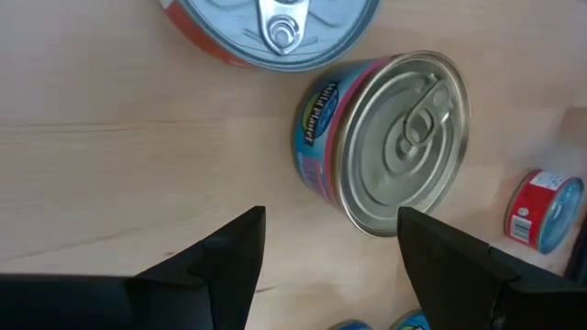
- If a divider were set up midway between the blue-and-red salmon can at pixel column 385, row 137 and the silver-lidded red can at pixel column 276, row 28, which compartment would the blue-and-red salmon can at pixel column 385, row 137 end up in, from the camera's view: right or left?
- Right
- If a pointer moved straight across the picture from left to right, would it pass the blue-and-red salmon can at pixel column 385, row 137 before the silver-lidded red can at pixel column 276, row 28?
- No
